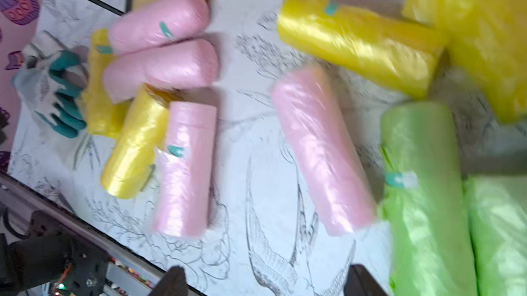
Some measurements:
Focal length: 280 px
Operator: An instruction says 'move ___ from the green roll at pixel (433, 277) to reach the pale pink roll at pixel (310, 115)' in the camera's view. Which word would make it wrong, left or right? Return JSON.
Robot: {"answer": "right"}
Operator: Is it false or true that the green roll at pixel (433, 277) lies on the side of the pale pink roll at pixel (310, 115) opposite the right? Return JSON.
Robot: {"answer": "false"}
